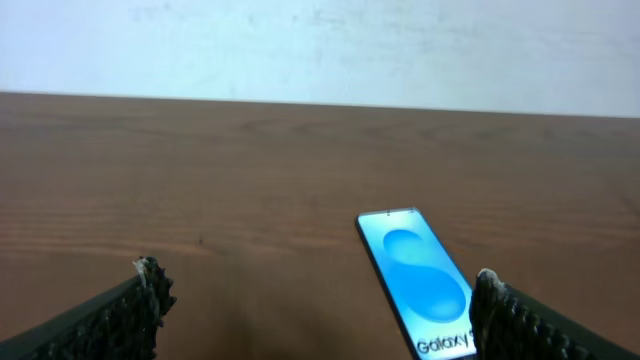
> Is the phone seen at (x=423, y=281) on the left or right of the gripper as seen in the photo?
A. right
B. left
A
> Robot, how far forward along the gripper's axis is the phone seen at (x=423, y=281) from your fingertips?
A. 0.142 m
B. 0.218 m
A
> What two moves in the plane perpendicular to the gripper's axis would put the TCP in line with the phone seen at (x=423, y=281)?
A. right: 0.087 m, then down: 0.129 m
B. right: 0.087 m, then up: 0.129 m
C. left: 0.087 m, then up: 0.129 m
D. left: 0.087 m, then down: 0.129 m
A
